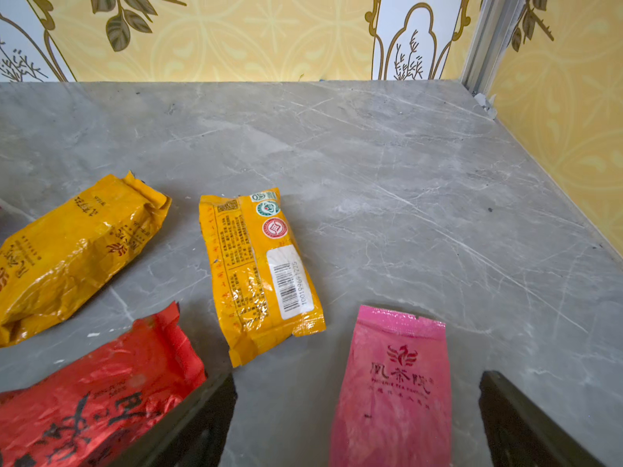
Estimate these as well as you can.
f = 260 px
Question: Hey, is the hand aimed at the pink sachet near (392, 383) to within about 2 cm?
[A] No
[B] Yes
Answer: [A] No

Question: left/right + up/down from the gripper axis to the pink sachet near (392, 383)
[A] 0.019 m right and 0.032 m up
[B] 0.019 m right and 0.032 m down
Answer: [B] 0.019 m right and 0.032 m down

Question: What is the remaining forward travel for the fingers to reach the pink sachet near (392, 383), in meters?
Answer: 0.023 m

